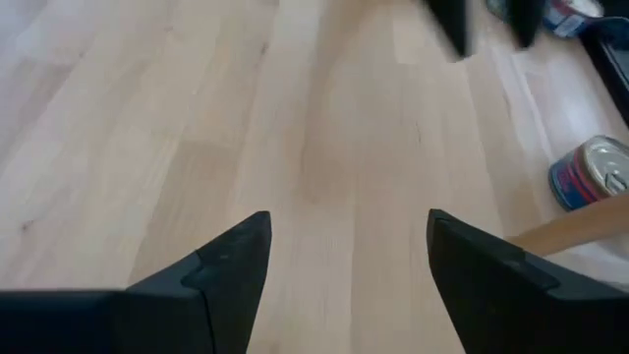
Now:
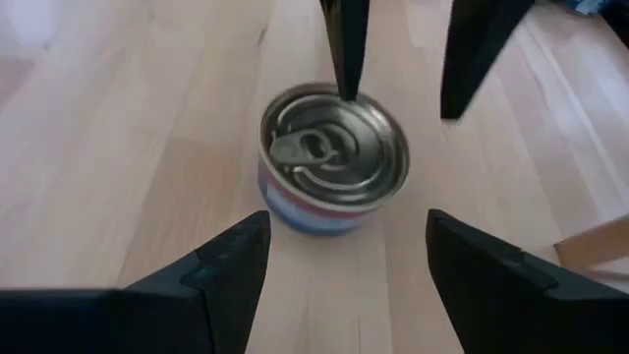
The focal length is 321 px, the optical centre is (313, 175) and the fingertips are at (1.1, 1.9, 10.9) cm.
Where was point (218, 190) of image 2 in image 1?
[219, 186]
